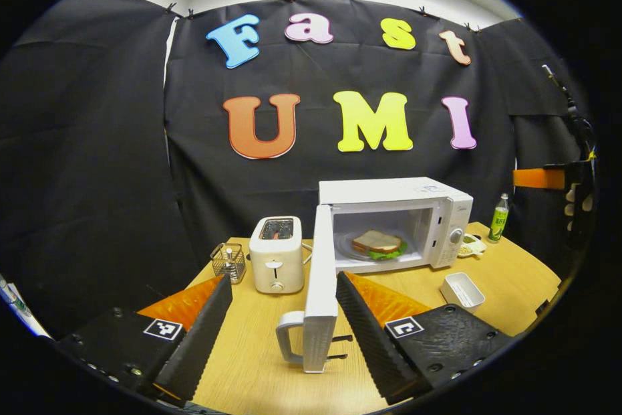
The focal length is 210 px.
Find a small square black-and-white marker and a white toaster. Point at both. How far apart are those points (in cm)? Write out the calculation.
Small square black-and-white marker: at (164, 328), depth ≈ 6.1 cm
White toaster: at (276, 237), depth ≈ 49.9 cm
Gap in the image plane ≈ 7.3 cm
Depth gap = 49.9 - 6.1 = 43.8 cm
Total distance = √(gap in the image plane² + depth gap²) = √(7.3² + 43.8²) = 44.4 cm
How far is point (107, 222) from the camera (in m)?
0.54
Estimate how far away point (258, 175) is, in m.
0.85
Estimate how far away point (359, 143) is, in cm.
84.5
